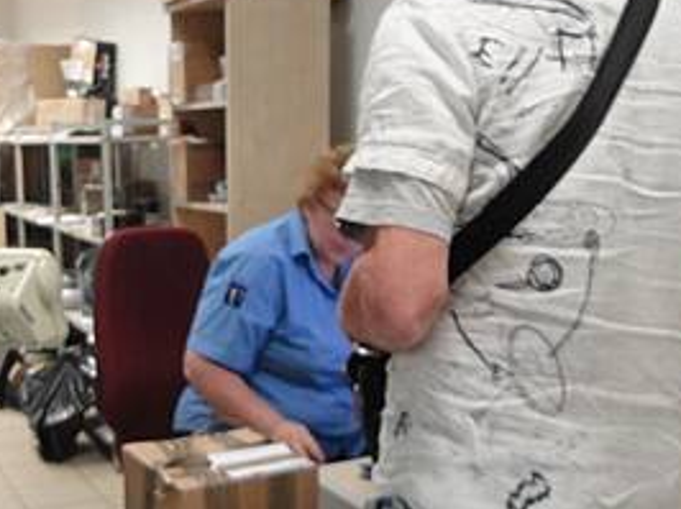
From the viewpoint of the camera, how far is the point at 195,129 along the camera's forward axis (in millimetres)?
4396

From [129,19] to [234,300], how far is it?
442 centimetres

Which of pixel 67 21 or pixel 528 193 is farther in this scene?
pixel 67 21

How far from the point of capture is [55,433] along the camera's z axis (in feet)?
14.3

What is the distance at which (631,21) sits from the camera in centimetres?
108

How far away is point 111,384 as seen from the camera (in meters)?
2.55

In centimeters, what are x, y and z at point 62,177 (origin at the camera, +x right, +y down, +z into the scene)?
(-169, -47, 605)

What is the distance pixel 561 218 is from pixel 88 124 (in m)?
4.74

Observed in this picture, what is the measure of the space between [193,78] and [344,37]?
2.23 feet

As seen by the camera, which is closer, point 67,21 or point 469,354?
point 469,354

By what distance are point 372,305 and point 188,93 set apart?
3.28 metres

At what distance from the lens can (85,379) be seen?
4.52 m

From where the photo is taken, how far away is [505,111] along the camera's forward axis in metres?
1.04

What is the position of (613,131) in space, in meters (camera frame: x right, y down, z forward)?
(0.27, -0.12, 1.05)

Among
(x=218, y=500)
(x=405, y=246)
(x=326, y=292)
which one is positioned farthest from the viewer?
(x=326, y=292)

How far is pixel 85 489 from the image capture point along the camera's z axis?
4.05 m

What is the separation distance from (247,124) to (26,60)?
141 inches

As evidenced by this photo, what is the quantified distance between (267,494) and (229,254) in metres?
0.92

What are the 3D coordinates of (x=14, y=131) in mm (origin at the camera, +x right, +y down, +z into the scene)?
(-2146, -808, 6541)

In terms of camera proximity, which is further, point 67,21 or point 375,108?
point 67,21

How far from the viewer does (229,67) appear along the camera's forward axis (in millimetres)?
3686

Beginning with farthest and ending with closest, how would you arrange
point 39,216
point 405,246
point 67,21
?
point 67,21
point 39,216
point 405,246

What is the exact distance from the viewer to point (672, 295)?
1094mm
